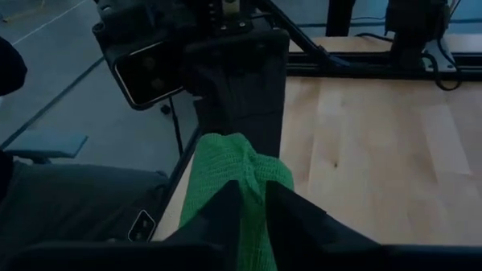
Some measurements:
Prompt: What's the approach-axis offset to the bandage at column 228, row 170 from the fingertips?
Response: 1 cm

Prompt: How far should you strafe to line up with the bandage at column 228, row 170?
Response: 1 cm to the left

